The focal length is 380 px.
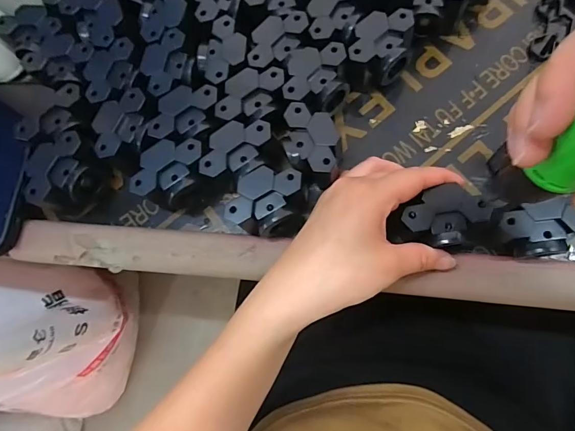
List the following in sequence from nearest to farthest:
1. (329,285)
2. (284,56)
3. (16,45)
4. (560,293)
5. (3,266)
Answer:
(329,285) → (560,293) → (284,56) → (16,45) → (3,266)

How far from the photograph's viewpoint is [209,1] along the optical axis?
308mm

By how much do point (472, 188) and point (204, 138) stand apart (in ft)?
0.617

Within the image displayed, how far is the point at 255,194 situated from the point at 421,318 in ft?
0.889

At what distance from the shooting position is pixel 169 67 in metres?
0.301

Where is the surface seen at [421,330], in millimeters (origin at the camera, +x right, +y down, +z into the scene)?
(153, 131, 421)

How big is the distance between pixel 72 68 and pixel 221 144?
14.5cm

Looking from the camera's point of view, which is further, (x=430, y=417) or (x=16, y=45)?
(x=16, y=45)

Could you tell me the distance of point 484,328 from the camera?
38.7cm

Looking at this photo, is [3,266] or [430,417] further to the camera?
[3,266]

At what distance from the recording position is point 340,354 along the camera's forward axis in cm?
43.5

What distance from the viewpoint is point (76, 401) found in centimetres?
83.2

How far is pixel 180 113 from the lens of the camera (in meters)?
0.288

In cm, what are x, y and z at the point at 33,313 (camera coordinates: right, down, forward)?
(-43.1, 16.7, 69.3)

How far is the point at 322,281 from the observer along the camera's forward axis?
21.5 centimetres

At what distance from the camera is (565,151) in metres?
0.130

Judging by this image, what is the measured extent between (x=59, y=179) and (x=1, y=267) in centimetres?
50.3

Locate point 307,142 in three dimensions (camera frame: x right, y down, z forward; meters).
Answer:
(0.015, -0.051, 0.268)

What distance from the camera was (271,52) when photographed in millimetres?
290

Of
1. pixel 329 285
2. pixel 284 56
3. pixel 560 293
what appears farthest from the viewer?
pixel 284 56

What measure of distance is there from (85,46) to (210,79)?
0.111 meters

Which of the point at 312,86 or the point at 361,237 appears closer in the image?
the point at 361,237

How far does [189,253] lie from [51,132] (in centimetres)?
13.8
